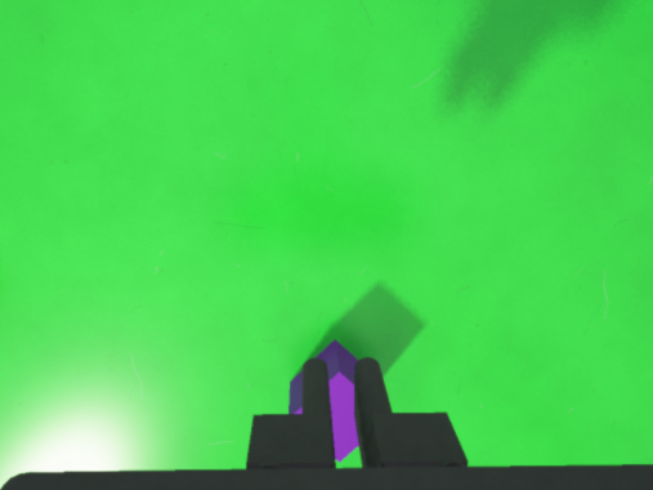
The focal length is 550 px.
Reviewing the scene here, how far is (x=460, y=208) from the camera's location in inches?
9.16

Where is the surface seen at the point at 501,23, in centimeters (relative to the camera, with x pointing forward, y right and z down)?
(21.3, 6.8, -8.6)

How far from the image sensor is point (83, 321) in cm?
23.9

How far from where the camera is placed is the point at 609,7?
0.700ft

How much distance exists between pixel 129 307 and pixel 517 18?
19.9 cm

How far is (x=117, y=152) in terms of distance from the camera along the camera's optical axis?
22.0 cm

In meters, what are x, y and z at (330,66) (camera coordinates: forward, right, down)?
(0.215, 0.001, -0.070)

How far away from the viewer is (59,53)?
209 millimetres

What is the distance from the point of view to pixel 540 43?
0.22 m

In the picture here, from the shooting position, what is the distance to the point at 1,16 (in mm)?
204

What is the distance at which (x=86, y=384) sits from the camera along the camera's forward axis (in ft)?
0.81

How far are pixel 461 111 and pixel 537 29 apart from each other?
4.2cm

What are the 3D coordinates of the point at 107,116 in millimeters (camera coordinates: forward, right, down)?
(216, -88, -52)

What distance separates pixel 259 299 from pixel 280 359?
1.18 inches

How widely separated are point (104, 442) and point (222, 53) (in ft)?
0.61

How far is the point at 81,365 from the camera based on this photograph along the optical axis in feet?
0.81

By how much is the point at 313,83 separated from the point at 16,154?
0.409 feet

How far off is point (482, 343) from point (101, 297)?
171 mm
